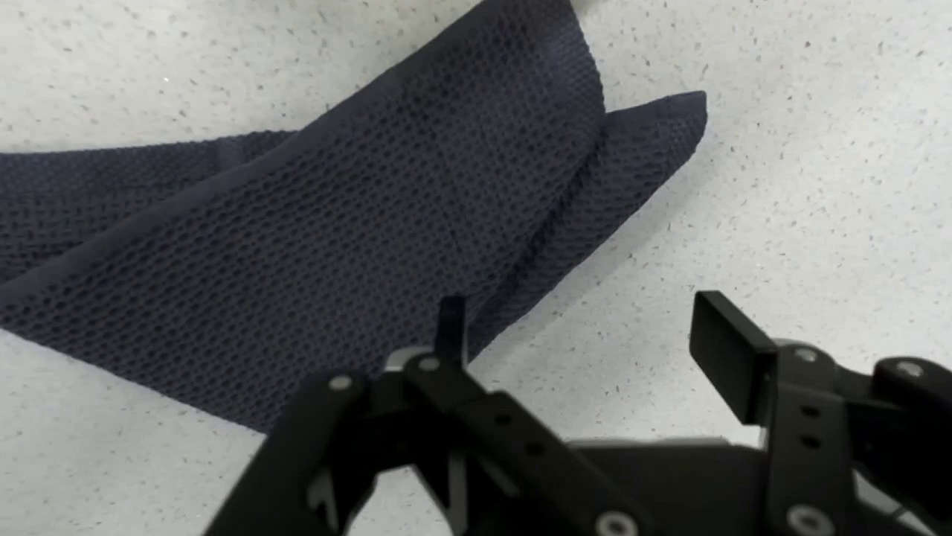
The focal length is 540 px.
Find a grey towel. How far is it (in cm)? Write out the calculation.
Pixel: (226, 265)
Edges: (12, 331), (705, 110)
Apparent size = sqrt((705 - 12)^2 + (331 - 110)^2) = 727 px
Actual size: about 28.7 cm
Depth = focal length * actual size / apparent size = 540 * 28.7 / 727 = 21.3 cm
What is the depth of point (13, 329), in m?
0.210
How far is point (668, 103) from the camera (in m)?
0.223
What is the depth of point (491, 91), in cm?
21.9
